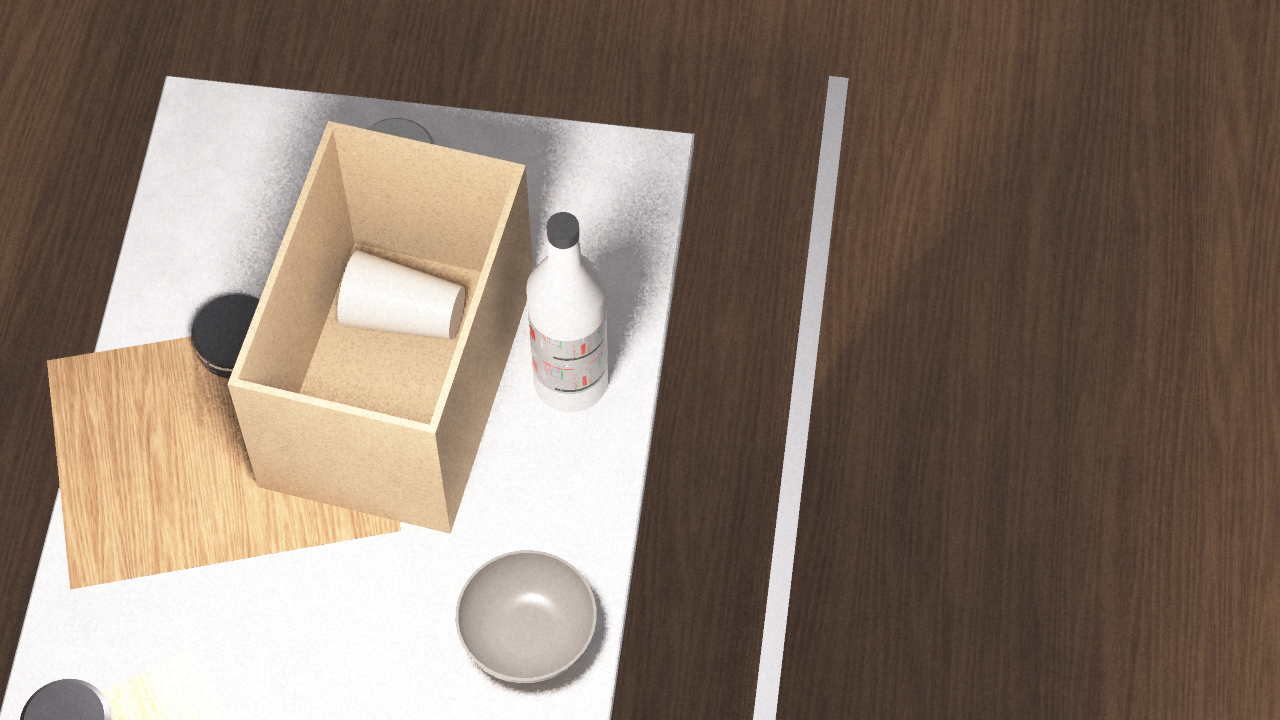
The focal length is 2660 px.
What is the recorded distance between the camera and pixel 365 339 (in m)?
2.721

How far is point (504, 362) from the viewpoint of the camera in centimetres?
269.8

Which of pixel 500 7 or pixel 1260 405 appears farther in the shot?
pixel 500 7

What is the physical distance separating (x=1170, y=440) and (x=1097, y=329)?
7.26 inches

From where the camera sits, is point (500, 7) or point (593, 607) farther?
point (500, 7)

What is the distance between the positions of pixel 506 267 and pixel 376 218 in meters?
0.198

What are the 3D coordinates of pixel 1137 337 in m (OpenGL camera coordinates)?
(0.661, 0.030, -3.531)

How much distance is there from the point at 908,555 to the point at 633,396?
0.800 m

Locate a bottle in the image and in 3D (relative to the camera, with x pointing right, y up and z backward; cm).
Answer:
[567, 322], at (-6.9, 3.6, -252.1)

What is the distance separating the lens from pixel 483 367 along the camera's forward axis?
2589 millimetres

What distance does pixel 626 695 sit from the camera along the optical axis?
10.801 feet

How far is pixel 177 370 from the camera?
270.7 centimetres

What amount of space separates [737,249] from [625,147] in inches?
30.67

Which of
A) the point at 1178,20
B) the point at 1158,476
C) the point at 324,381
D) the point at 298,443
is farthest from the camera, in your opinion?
the point at 1178,20

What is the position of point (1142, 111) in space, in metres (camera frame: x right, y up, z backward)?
(0.700, 0.346, -3.702)

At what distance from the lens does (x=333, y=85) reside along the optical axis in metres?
3.724

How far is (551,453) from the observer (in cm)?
266.3

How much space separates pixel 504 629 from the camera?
256.8cm
